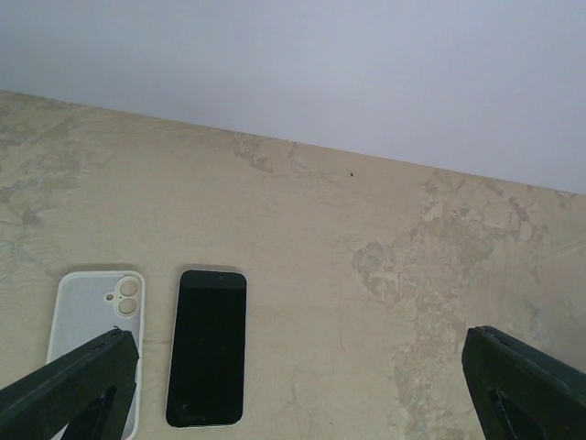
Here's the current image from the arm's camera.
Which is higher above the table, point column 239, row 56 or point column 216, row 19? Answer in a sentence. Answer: Point column 216, row 19 is higher.
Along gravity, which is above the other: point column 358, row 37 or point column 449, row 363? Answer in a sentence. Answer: It's point column 358, row 37.
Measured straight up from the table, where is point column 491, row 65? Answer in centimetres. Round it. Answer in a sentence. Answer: It's 19cm up.
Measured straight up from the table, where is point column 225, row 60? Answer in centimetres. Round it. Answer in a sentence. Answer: It's 11cm up.
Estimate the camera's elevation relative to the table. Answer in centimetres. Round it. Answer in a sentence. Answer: It's 38cm up.
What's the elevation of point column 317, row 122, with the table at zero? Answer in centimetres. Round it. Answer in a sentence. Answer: It's 4cm up.
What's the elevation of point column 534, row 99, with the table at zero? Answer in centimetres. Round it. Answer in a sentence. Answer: It's 16cm up.
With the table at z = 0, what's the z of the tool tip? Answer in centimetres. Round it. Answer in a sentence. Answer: The drop is 29cm.
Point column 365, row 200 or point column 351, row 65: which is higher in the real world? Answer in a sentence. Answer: Point column 351, row 65 is higher.
